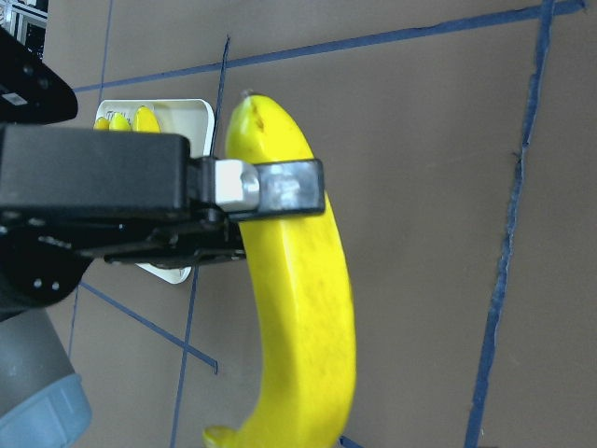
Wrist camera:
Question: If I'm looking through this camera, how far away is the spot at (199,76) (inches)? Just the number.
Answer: 25

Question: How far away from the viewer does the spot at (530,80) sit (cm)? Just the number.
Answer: 33

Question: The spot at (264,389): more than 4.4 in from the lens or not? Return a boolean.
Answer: true

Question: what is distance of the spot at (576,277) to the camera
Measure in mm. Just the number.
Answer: 302

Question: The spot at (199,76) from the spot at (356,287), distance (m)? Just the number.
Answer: 0.40

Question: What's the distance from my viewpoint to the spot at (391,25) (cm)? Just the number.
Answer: 42

